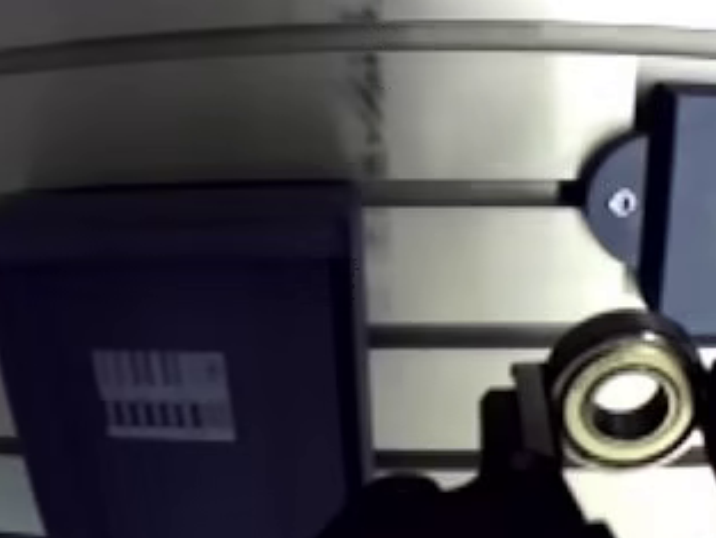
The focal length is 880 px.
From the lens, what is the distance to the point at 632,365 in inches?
6.60

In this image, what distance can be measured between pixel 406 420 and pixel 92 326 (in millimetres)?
116

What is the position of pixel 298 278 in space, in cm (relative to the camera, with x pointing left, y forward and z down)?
(1.9, 28.6, 0.3)

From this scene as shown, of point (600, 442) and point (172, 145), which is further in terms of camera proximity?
point (172, 145)

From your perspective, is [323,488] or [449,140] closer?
[449,140]

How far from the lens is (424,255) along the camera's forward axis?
0.937 ft

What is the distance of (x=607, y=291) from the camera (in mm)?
283

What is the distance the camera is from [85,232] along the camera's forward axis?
26.3 centimetres

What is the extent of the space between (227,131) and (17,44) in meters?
0.080

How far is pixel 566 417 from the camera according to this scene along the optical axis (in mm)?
172

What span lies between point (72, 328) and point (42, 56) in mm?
95

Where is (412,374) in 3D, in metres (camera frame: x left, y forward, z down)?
(-0.019, 0.302, 0.036)

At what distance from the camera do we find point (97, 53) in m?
0.279

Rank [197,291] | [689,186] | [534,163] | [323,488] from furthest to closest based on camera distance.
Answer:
[323,488] → [197,291] → [534,163] → [689,186]

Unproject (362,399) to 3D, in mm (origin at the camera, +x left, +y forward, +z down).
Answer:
(-1, 278, 41)

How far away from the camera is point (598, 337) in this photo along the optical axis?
0.170m

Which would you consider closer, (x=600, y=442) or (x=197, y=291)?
(x=600, y=442)

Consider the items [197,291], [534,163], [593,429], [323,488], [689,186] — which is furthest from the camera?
[323,488]

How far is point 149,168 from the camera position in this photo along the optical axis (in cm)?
28.5

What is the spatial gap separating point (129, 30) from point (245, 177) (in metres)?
0.062

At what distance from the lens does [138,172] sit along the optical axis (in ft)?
0.938

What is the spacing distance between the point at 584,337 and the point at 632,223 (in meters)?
0.103

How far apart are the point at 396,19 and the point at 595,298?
0.367 ft
